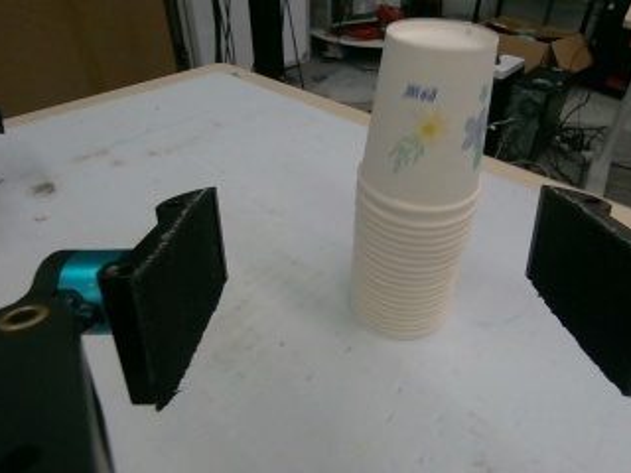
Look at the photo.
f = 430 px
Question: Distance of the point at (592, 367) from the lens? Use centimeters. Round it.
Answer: About 27 cm.

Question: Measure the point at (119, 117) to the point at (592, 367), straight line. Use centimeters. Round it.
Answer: About 59 cm.

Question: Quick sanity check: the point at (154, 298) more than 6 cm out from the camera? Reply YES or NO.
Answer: YES.

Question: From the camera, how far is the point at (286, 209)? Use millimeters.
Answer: About 409 mm.

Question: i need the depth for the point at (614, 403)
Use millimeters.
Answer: About 248 mm.

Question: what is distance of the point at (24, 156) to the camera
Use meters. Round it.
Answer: About 0.49 m.

